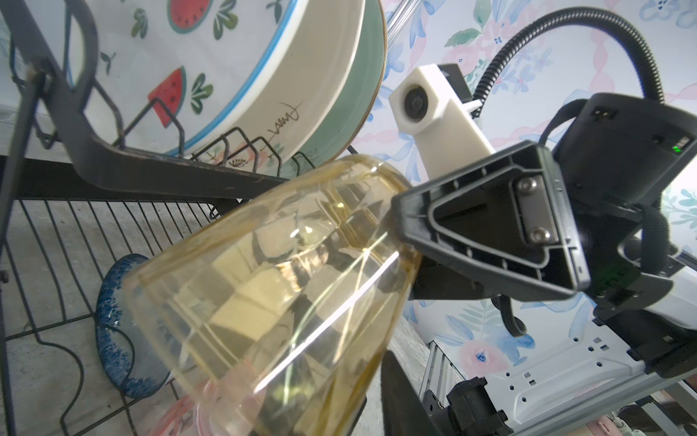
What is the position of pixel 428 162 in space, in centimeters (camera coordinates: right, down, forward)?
(6.2, -4.2, 17.8)

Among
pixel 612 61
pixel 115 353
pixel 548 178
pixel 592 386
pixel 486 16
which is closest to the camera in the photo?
pixel 548 178

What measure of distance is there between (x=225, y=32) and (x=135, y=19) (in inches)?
3.47

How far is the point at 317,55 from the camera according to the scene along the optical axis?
0.552 feet

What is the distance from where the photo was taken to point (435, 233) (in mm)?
88

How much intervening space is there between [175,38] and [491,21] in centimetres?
79.9

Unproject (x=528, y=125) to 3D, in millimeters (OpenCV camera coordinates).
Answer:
(467, -232, 615)

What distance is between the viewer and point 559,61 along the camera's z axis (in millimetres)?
580

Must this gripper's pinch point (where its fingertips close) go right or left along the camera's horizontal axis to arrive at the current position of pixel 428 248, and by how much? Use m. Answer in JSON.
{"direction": "right", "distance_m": 0.031}

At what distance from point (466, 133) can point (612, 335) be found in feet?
1.307

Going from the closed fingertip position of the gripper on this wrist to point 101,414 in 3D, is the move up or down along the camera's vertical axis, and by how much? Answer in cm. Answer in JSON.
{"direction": "down", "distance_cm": 10.5}

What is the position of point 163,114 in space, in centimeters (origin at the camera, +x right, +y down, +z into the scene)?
(-10.9, -6.2, 14.8)

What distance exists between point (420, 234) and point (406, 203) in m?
0.011

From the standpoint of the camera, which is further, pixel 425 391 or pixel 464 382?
pixel 425 391

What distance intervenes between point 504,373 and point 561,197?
412 mm

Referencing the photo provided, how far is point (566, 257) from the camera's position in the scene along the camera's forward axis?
98 millimetres

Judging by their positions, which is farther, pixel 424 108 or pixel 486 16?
pixel 486 16

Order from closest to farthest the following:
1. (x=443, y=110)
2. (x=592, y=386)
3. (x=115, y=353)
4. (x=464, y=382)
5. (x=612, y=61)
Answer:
(x=443, y=110) → (x=115, y=353) → (x=592, y=386) → (x=464, y=382) → (x=612, y=61)

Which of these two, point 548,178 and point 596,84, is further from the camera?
point 596,84

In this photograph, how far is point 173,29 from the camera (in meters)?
0.149

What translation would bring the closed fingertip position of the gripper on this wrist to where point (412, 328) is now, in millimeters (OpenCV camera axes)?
(204, 233, 615)

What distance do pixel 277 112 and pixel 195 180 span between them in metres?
0.096

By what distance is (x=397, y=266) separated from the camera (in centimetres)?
9.1

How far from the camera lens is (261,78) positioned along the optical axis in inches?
4.22

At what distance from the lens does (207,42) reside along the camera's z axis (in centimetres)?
13.7

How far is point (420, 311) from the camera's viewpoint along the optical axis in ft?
2.466

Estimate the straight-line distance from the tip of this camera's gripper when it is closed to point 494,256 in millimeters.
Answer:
72
